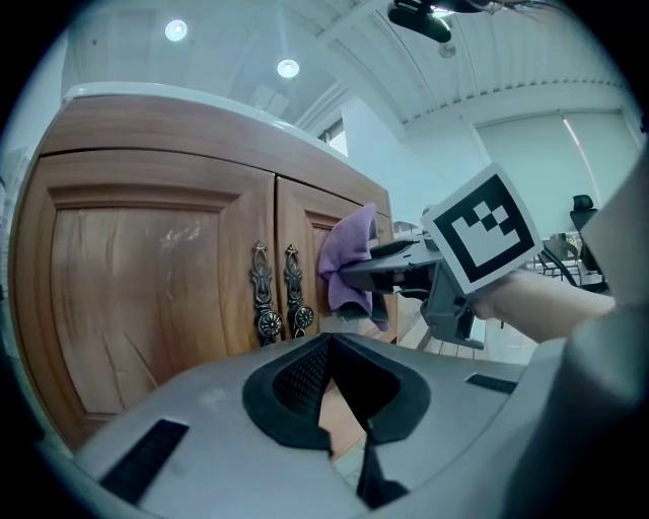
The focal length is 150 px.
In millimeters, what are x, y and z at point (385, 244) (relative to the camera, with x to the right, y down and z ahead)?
(78, -19, 199)

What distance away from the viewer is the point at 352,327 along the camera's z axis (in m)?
0.227

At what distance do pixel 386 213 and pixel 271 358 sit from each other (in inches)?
13.69

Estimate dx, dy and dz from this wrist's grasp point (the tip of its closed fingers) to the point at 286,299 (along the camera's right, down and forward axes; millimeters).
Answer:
(-50, -12, 41)

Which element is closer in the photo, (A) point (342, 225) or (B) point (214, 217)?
(B) point (214, 217)

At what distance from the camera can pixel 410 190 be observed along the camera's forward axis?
6.983ft

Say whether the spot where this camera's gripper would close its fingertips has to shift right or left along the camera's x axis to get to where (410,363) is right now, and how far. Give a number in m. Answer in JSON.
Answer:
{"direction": "right", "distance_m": 0.031}

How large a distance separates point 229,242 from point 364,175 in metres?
0.274

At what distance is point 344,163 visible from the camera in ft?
0.785

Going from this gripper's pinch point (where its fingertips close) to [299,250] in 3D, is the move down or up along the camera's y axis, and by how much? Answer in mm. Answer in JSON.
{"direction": "up", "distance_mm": 62}

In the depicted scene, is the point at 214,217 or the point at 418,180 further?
the point at 418,180

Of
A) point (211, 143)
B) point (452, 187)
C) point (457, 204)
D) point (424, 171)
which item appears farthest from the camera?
point (424, 171)

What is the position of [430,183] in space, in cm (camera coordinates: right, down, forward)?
(152.6, -112.0, 189.9)

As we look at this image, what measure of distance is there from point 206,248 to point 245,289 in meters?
0.049

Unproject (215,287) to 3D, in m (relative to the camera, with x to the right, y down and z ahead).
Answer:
(-0.096, 0.024, 0.113)

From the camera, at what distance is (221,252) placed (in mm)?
118

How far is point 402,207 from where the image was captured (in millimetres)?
2246

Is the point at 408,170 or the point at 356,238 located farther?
the point at 408,170

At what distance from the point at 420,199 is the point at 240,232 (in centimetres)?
257.0

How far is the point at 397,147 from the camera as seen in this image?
218.6cm

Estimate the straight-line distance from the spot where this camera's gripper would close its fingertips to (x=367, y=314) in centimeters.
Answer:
8.4

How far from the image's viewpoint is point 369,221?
172mm

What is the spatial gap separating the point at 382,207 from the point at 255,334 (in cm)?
32.9

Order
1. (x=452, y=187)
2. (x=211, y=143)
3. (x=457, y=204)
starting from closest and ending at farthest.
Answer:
(x=457, y=204)
(x=211, y=143)
(x=452, y=187)

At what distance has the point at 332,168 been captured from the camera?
217 millimetres

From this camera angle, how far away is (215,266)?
0.115 metres

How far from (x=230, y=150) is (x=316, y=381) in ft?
0.680
